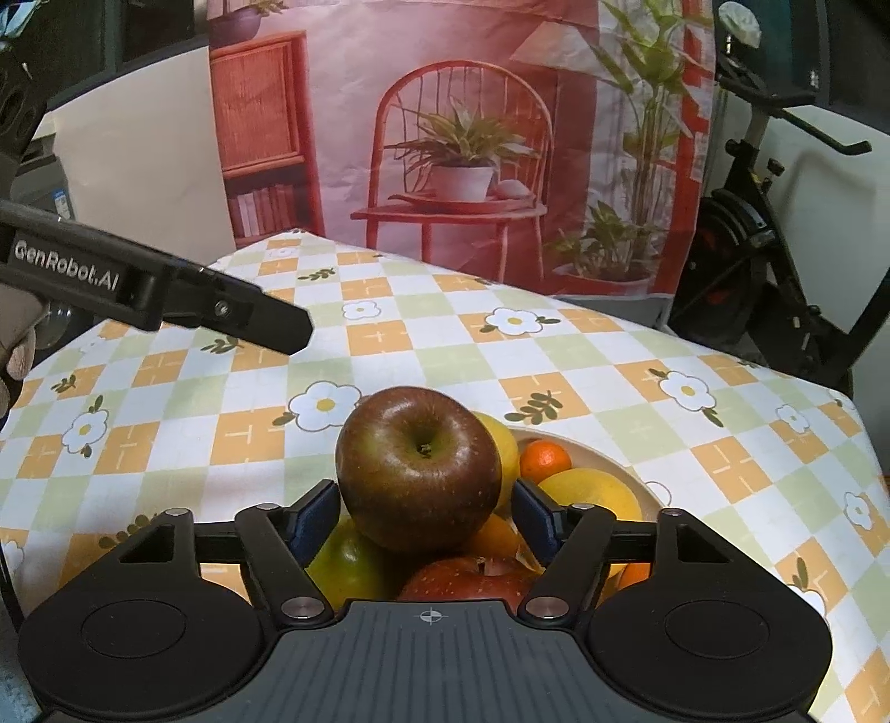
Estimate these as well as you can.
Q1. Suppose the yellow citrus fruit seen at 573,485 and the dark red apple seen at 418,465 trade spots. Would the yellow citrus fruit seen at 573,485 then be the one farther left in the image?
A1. yes

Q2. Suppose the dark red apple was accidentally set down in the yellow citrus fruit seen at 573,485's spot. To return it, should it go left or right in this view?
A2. left

